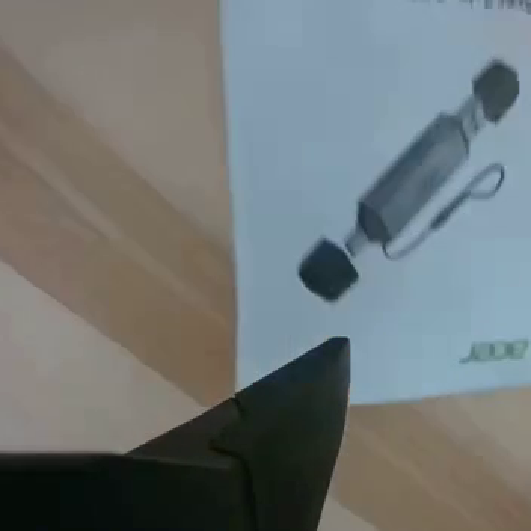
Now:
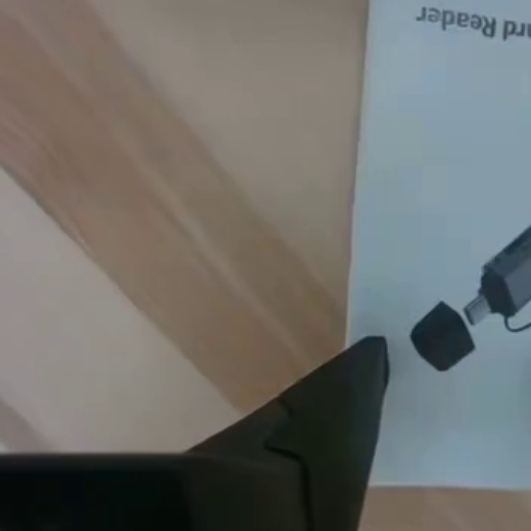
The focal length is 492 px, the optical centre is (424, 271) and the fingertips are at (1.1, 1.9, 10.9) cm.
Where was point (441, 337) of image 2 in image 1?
[326, 270]
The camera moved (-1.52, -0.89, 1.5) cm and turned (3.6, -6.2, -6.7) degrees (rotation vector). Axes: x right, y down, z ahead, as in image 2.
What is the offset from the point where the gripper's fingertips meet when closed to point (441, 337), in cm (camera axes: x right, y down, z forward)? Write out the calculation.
Same point in image 1: (326, 270)
Lens distortion: small
Corrected for the turn = (326, 270) rotated by (-3.6, 6.2, 6.7) degrees = (379, 292)
Disparity in x = 379 - 441 = -62 px
Pixels from centre = 379 - 424 = -45 px
Depth = (focal length * move right - pixels from centre * move ahead) / disparity = (492 * (-1.52) - (-45) * 1.5) / (-62) = (-747.84 - (-67.5)) / (-62) = -680.34 / (-62) = 11.0 cm
Right of the camera = (x - centre x) * depth / focal length = (441 - 424) * 11.0 / 492 = 0.4 cm
Down from the camera = (y - centre y) * depth / focal length = (337 - 271) * 11.0 / 492 = 1.5 cm
From the fingertips = (right, down, depth) - fingertips = (0.4, 1.5, 11.0) - (1.1, 1.9, 10.9) = (-0.7, -0.4, 0.1) cm
If I closed now, would that point be between the fingertips? yes
